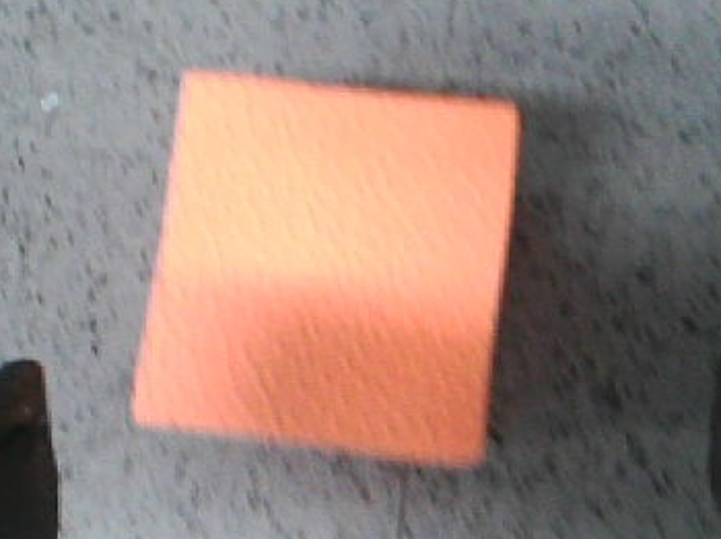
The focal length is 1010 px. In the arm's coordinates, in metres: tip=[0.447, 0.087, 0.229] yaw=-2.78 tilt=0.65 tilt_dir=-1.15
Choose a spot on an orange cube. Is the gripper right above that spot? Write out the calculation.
Orange cube: at (322, 313)
Where the gripper would land: (405, 430)
Offset right in the image ≈ -0.014 m
Offset up in the image ≈ 0.019 m
Image right, in the arm's axes = (cos(yaw), sin(yaw)) = (cos(-2.78), sin(-2.78)) = (-0.935, -0.354)
Image up, in the arm's axes = (-sin(yaw), cos(yaw)) = (0.354, -0.935)
Move = offset right * image right + offset up * image up = -0.014 * (-0.935, -0.354) + 0.019 * (0.354, -0.935) = (0.020, -0.013) m
Goal = tip + move = (0.447, 0.087) + (0.020, -0.013) = (0.467, 0.074) m
Length of the move = sqrt(0.020^2 + (-0.013)^2) = 0.024 m
Lined up (within 0.02 m)? 0.024 >= 0.02, so no
